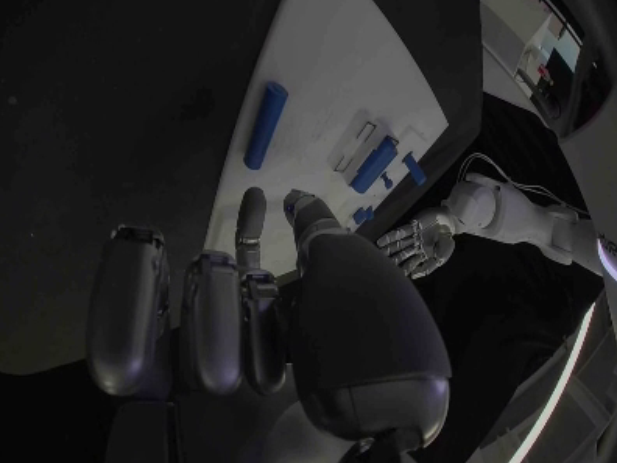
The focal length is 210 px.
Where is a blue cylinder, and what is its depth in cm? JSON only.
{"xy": [374, 166], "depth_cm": 20.7}
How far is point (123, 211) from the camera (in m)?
0.13
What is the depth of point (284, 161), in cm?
17.5
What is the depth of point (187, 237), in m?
0.19
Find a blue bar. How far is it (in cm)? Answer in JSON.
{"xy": [267, 125], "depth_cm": 12.1}
